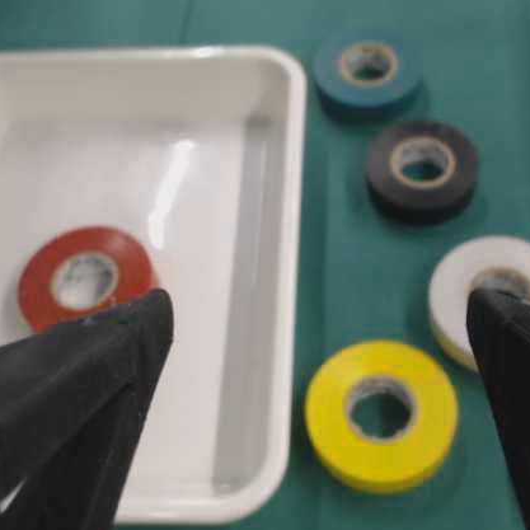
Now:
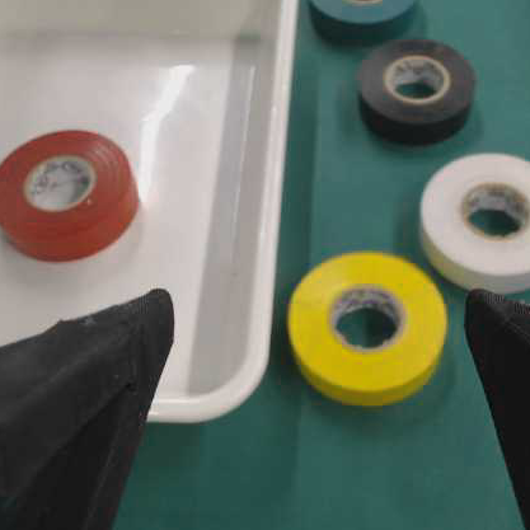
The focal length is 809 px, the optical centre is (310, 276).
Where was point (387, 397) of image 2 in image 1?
[403, 487]
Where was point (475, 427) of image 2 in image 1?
[489, 513]
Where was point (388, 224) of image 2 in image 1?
[399, 308]
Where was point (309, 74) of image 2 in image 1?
[318, 157]
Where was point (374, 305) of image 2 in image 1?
[387, 392]
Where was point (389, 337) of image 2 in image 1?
[402, 426]
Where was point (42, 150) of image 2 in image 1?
[67, 247]
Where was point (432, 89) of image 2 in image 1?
[438, 170]
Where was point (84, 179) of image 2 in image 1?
[108, 275]
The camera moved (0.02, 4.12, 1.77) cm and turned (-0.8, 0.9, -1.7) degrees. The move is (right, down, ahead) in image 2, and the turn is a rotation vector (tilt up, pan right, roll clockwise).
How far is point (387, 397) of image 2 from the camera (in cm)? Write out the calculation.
Match in image 1: (403, 487)
Lens distortion: small
Without the rotation = (403, 487) rotated by (0.8, -0.9, 1.7) degrees = (384, 477)
Shift in y = 477 − 397 = 80 px
Pixels from centre = 477 − 276 = 201 px
Depth = (focal length × move down − pixels from centre × move ahead) / shift = (809 × 4.12 − 201 × 1.77) / 80 = (3333.08 − 355.77) / 80 = 2977.31 / 80 = 37.2 cm
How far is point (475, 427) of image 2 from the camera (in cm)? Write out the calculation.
Match in image 1: (489, 513)
Lens distortion: small
Without the rotation = (489, 513) rotated by (0.8, -0.9, 1.7) degrees = (468, 505)
Shift in y = 505 − 427 = 78 px
Pixels from centre = 505 − 276 = 229 px
Depth = (focal length × move down − pixels from centre × move ahead) / shift = (809 × 4.12 − 229 × 1.77) / 78 = (3333.08 − 405.33) / 78 = 2927.75 / 78 = 37.5 cm
